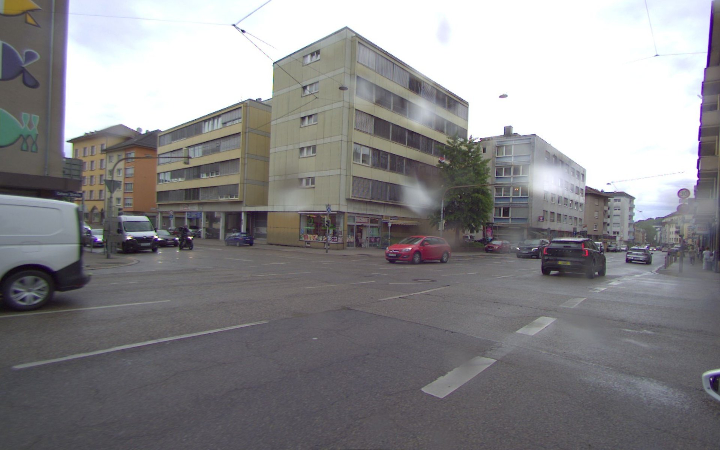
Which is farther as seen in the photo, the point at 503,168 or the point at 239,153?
the point at 503,168

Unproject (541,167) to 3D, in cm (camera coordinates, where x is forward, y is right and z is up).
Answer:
(5407, 2621, 847)

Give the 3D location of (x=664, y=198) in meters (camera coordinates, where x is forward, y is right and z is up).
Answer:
(22.05, 18.04, 1.68)

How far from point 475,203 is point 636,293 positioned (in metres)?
30.2

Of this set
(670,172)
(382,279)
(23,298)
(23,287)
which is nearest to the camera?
(23,287)

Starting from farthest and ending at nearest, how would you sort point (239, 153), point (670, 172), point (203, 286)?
point (239, 153) > point (670, 172) > point (203, 286)

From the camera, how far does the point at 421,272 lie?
13192mm

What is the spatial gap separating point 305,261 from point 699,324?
44.5 ft

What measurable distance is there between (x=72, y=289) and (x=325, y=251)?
2372 cm

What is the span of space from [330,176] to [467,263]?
1835 centimetres

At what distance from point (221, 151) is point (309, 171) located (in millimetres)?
17042

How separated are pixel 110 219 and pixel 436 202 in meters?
35.1

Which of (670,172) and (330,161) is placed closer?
(670,172)

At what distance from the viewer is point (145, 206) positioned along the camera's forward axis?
70288 mm

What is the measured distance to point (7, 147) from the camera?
1648 centimetres

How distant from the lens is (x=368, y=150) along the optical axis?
35.9m

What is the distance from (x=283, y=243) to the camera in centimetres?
3836

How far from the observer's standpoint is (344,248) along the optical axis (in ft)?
106

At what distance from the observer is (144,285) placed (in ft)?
27.5

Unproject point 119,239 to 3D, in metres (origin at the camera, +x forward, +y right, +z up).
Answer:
(6.84, -4.50, -0.21)

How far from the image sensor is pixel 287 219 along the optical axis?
3833cm

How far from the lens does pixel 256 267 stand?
43.3 ft

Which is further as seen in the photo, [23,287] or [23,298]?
[23,298]
